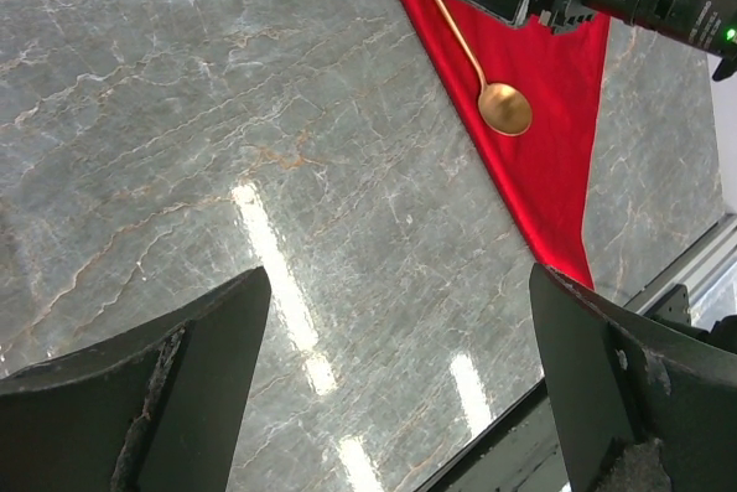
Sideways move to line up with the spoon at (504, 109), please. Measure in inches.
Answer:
Approximately 3.6 in to the right.
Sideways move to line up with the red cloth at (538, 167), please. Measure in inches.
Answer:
Approximately 5.3 in to the right.
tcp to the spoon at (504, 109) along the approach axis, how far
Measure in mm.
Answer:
Close to 267 mm.
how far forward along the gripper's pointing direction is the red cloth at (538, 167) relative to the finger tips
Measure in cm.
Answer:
25.9 cm.
